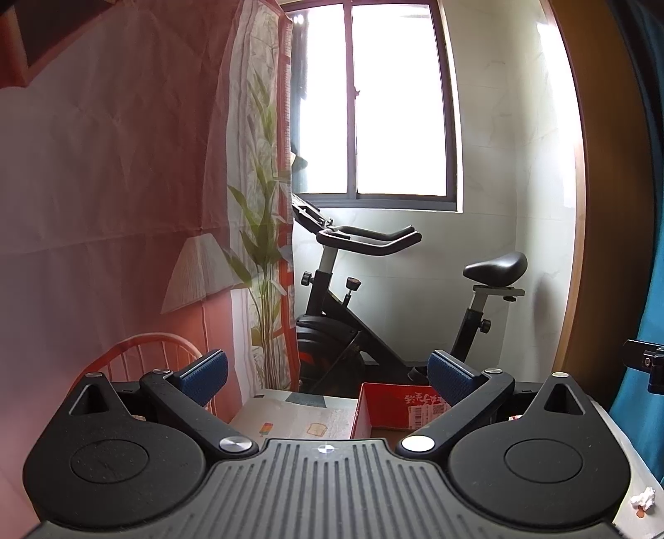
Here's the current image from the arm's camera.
Estimate the camera's range to the point at (123, 73). In m, please. Answer in JSON.
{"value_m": 0.291}
Which has the larger distance to the camera, the point at (361, 306) or the point at (192, 411)? Answer in JSON.
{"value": "point at (361, 306)"}
Can you tell how far the point at (579, 345) is from the camera? In m, please. Answer in JSON.
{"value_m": 0.663}
distance from camera to the point at (552, 267)? In m, please. Answer in JSON.
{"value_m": 0.838}
